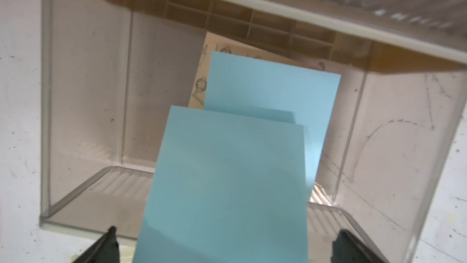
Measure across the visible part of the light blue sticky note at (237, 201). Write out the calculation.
Physical size ≈ 7.5 cm
Edges: (151, 189), (306, 212)
Size in the image = √((306 − 151)² + (212 − 189)²) = 157 px
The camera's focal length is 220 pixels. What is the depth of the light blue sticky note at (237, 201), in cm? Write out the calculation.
Depth = focal length × physical size / size in the image = 220 × 7.5 / 157 = 10.5 cm
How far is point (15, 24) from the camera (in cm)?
16.7
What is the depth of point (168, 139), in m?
0.119
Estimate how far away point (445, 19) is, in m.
0.069
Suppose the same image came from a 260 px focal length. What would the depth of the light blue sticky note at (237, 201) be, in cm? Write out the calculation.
Depth = focal length × physical size / size in the image = 260 × 7.5 / 157 = 12.4 cm
